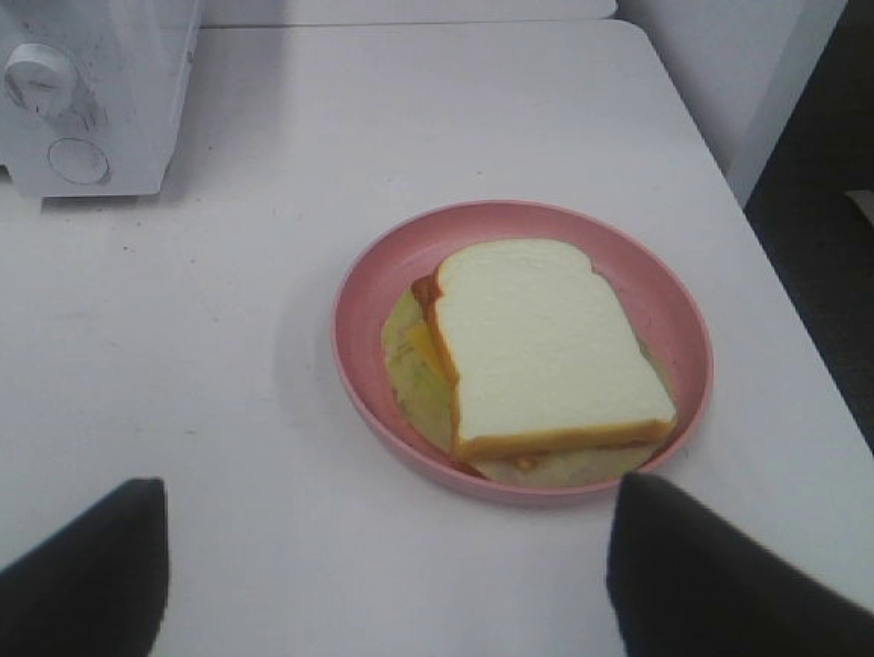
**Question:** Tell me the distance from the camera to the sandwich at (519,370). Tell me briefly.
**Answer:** 14.8 inches from the camera.

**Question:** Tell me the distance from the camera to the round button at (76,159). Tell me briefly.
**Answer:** 19.0 inches from the camera.

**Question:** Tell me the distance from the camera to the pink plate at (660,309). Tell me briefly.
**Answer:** 17.8 inches from the camera.

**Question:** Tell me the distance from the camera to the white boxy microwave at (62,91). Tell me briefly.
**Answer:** 16.9 inches from the camera.

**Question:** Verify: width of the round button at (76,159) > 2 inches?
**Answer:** no

